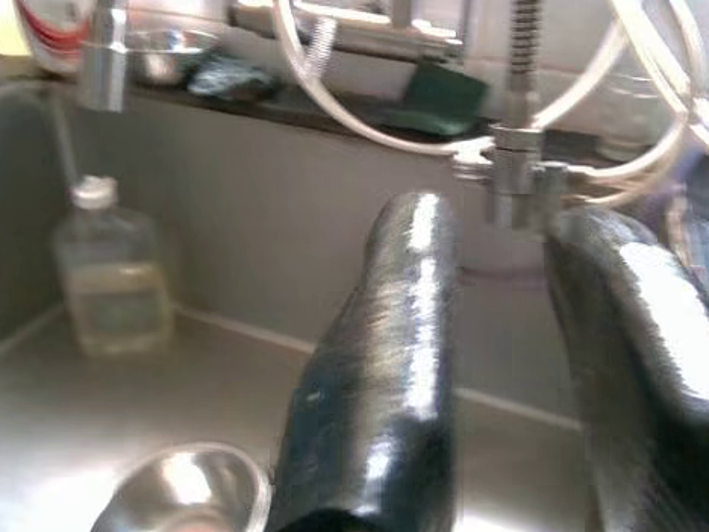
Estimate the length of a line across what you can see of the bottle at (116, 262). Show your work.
Actual size ~ 7.8 cm
Opposite edges: (62, 275), (156, 254)
Size in the image = sqrt((156 - 62)**2 + (275 - 254)**2) = 96 px
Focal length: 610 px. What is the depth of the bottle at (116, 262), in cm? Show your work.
Depth = focal length * actual size / size in the image = 610 * 7.8 / 96 = 49.6 cm
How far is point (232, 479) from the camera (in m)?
0.420
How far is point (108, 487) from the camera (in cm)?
41.5
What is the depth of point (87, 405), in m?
0.503
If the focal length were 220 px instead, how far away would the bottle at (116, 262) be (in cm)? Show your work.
Depth = focal length * actual size / size in the image = 220 * 7.8 / 96 = 17.9 cm
